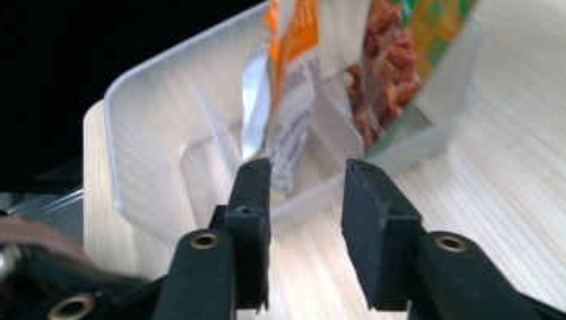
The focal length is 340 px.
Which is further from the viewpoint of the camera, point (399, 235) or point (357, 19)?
point (357, 19)

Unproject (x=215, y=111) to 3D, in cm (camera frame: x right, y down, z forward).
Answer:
(-6.1, -4.4, 30.9)

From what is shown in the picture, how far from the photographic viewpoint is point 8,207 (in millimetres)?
1205

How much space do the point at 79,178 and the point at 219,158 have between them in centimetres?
114.3

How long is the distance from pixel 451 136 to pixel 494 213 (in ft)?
0.193

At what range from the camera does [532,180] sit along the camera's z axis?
0.239 m

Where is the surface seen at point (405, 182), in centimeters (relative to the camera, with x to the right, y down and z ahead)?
(9.2, 1.7, 26.0)

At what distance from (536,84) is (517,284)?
0.545 feet

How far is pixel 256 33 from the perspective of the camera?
27.7 centimetres

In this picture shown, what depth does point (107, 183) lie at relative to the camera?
12.97 inches

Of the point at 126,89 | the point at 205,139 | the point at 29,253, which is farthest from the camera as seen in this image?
the point at 205,139

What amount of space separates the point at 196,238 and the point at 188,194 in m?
0.239

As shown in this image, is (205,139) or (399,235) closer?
(399,235)

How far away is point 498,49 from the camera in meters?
0.308

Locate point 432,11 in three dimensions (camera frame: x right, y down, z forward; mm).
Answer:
(76, -76, 176)

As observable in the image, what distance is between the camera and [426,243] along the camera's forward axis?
2.74 inches

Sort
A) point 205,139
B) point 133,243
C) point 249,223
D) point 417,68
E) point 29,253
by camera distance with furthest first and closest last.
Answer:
point 205,139
point 133,243
point 417,68
point 29,253
point 249,223

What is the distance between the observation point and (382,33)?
0.776ft

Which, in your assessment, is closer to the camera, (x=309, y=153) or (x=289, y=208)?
(x=289, y=208)

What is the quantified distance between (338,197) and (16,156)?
1083 mm

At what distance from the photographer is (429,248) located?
0.223ft

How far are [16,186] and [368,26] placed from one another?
1206mm

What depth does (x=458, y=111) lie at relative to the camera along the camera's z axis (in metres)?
0.220
